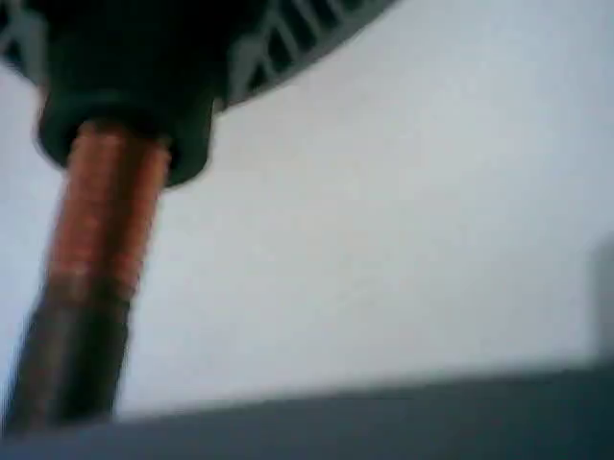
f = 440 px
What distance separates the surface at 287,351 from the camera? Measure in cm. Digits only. 21
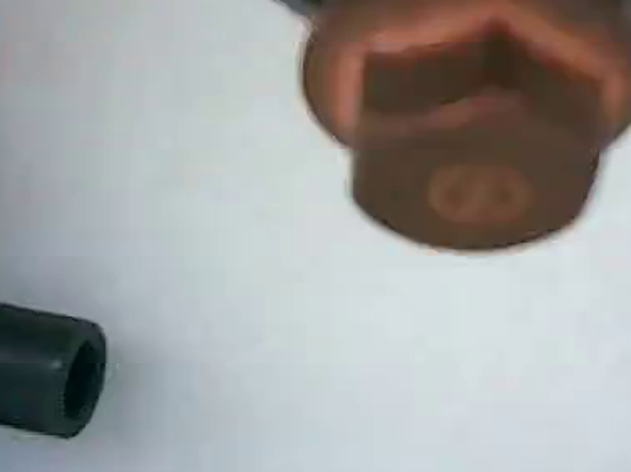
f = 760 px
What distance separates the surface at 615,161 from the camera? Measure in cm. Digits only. 26
